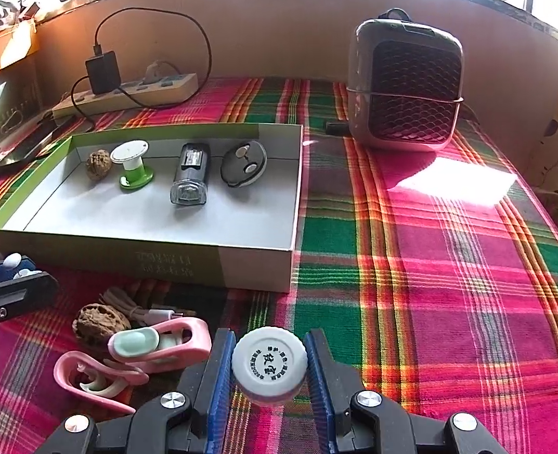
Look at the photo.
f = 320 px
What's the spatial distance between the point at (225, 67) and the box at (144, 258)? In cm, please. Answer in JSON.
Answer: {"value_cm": 44.1}
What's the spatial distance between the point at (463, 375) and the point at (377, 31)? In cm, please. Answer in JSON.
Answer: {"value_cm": 26.8}
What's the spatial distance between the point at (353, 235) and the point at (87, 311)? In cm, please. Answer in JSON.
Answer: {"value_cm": 17.2}
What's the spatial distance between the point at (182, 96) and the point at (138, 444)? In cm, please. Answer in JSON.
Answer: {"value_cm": 44.5}
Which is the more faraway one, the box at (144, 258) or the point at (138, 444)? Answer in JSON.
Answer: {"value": "box at (144, 258)"}
